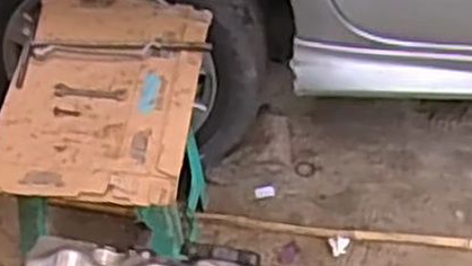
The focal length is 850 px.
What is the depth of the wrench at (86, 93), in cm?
131.6
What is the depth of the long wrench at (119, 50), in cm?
135.9
